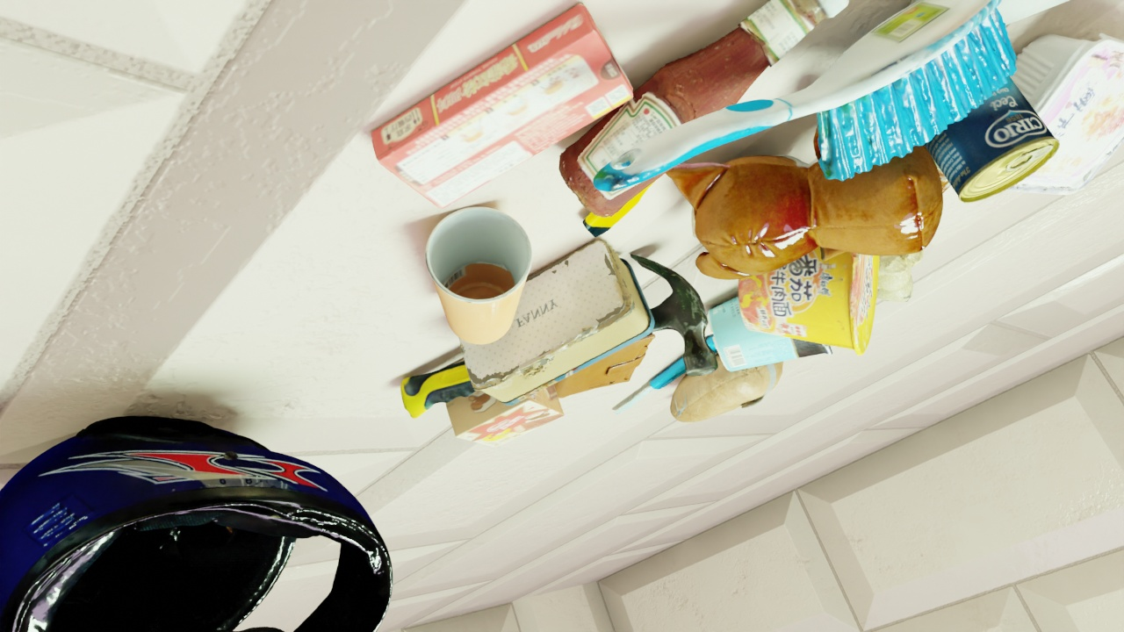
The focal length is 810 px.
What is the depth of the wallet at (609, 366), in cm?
96.1
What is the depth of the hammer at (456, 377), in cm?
79.1
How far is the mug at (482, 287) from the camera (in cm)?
64.5
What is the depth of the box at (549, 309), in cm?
73.4
